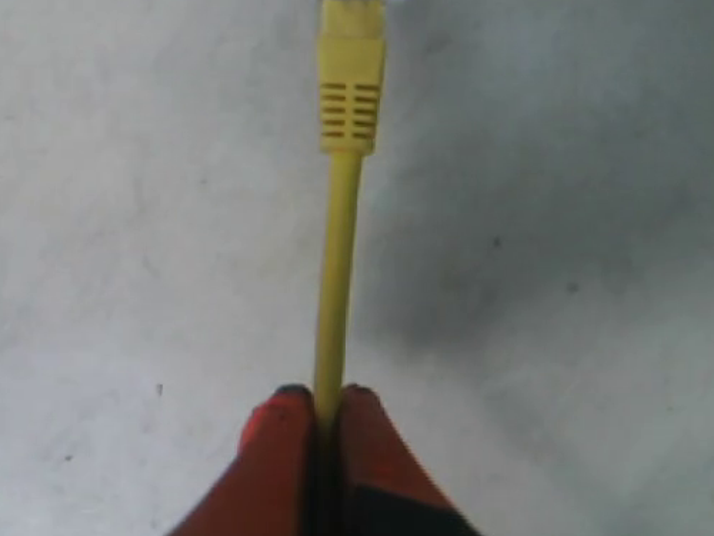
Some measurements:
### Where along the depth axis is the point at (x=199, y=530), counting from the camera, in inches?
2.9 inches

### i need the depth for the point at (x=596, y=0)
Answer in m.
0.142 meters

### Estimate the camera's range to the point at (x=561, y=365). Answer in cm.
15.1 centimeters

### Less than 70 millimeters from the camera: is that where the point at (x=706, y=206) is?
No

